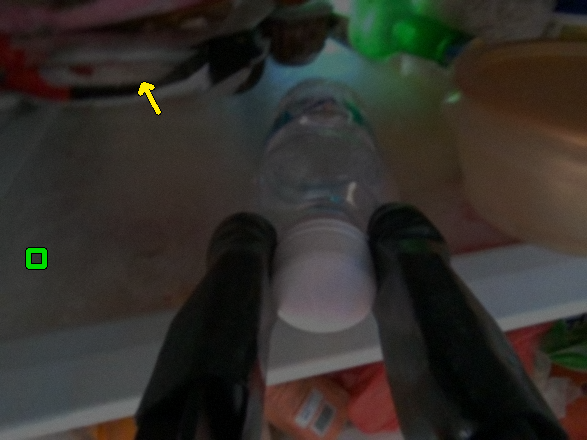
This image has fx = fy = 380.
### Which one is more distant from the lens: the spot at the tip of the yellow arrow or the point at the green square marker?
spot at the tip of the yellow arrow

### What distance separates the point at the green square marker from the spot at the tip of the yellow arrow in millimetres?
154

